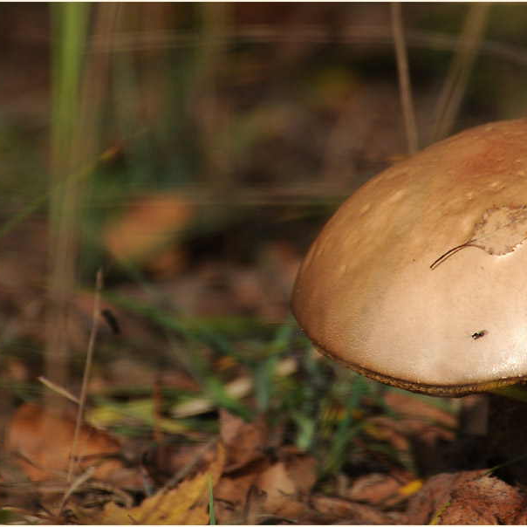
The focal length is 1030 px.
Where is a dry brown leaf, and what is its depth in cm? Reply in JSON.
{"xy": [55, 446], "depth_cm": 34.7}
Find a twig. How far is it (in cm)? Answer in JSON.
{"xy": [86, 369], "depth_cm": 31.5}
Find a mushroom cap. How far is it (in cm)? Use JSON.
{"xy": [503, 262], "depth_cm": 25.3}
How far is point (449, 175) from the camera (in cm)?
27.6
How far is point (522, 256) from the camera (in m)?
0.253
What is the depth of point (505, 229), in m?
0.256
